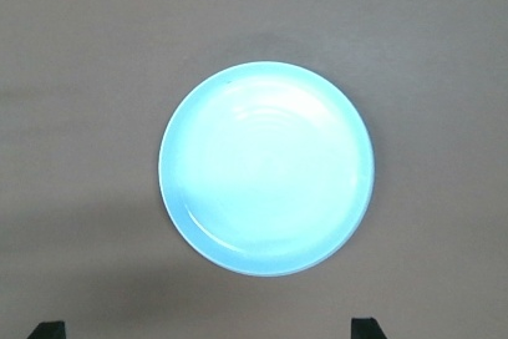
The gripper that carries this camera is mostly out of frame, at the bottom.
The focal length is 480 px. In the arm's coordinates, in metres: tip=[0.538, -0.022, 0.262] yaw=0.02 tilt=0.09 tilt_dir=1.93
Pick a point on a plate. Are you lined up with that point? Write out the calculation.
Plate: pixel (267, 160)
Going straight down, the gripper lands at: (235, 211)
Gap right in the picture ≈ 0.028 m
Gap up in the picture ≈ 0.045 m
Picture right, in the arm's axes = (cos(yaw), sin(yaw)) = (cos(0.02), sin(0.02)) = (1.000, 0.020)
Picture up, in the arm's axes = (-sin(yaw), cos(yaw)) = (-0.020, 1.000)
Move = gap right · picture right + gap up · picture up = 0.028 · (1.000, 0.020) + 0.045 · (-0.020, 1.000) = (0.027, 0.046) m
Goal = tip + move = (0.538, -0.022) + (0.027, 0.046) = (0.565, 0.024) m
Length of the move = √(0.027² + 0.046²) = 0.053 m
Lined up (within 0.02 m)? 0.053 ≥ 0.02, so no
